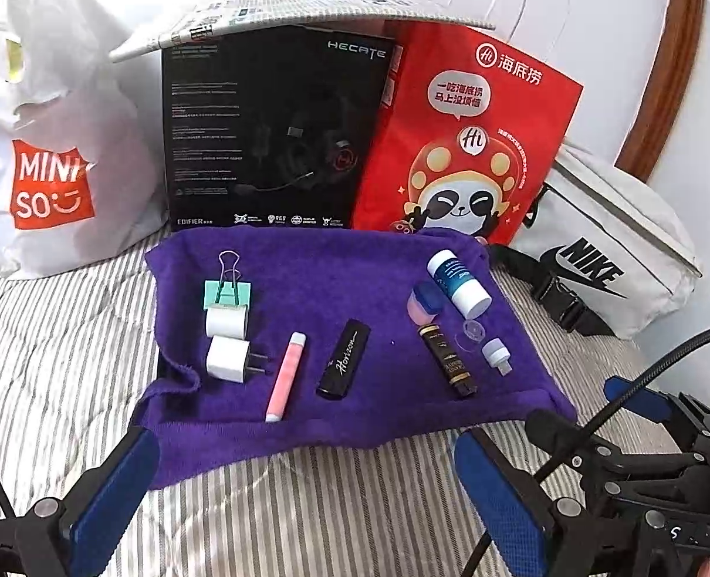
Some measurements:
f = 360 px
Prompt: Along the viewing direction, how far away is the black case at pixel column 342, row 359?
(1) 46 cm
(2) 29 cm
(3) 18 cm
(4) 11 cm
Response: 2

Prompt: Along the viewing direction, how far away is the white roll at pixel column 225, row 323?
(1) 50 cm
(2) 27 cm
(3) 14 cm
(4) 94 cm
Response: 2

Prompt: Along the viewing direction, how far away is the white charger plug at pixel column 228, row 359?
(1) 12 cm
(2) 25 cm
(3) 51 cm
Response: 2

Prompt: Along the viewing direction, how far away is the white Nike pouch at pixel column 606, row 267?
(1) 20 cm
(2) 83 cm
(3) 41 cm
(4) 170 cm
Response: 3

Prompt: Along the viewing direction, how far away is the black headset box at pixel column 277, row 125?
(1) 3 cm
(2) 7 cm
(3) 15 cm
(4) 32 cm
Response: 4

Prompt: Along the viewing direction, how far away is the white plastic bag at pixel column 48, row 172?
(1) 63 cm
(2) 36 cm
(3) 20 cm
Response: 3

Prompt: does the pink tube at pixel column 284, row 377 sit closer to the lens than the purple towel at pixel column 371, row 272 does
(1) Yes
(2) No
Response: 1

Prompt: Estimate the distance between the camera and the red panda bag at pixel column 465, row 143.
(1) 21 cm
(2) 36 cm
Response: 2

